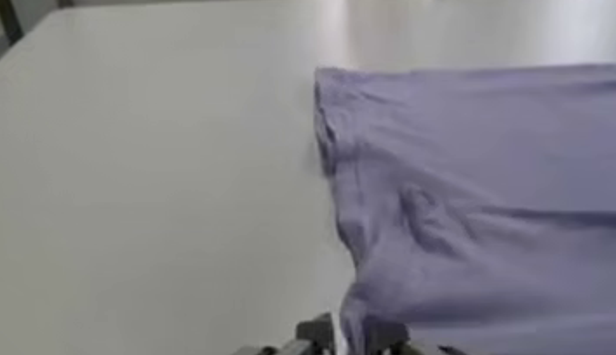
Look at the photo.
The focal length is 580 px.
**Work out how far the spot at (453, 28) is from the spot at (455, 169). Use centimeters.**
26 centimeters

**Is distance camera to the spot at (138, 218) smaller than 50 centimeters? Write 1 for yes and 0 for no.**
1

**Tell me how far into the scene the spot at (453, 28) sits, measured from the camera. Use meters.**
0.56 meters

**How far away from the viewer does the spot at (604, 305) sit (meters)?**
0.27 meters

